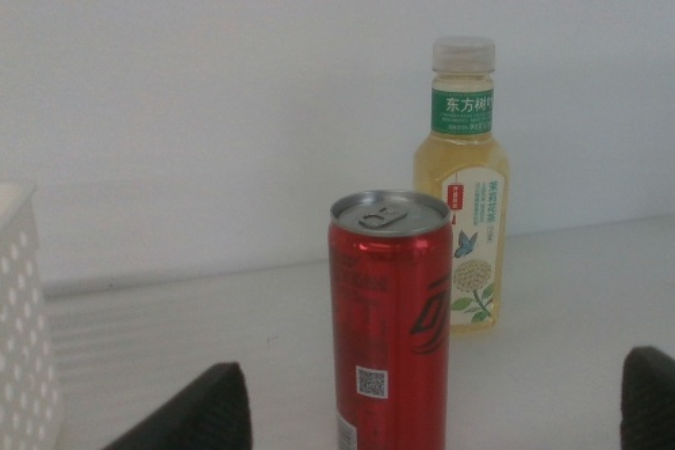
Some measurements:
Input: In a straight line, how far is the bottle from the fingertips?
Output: 29.0 cm
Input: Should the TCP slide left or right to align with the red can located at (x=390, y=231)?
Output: left
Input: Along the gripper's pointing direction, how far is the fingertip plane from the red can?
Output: 13.6 cm
